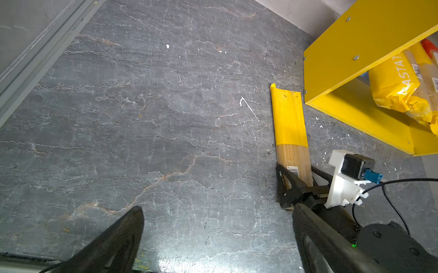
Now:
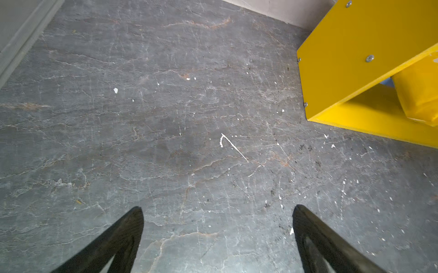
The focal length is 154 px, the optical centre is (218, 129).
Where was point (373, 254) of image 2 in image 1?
hidden
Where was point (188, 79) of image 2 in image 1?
[220, 51]
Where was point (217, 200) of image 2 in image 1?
[234, 140]
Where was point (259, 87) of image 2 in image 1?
[272, 71]
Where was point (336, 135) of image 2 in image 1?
[324, 120]
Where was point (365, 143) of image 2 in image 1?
[345, 131]
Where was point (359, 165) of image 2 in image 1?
[338, 144]
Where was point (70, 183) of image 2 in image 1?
[134, 102]
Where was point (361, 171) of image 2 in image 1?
[339, 149]
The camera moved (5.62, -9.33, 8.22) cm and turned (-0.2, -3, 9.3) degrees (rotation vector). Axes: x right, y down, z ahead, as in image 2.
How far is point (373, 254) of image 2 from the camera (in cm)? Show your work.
Match in image 1: hidden, so can't triangulate
Depth by eye ~ 27.7 cm
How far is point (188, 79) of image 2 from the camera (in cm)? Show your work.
Match in image 1: (220, 51)
Lens distortion: small, but non-square pixels can throw off triangulation
Depth by eye ~ 31.1 cm
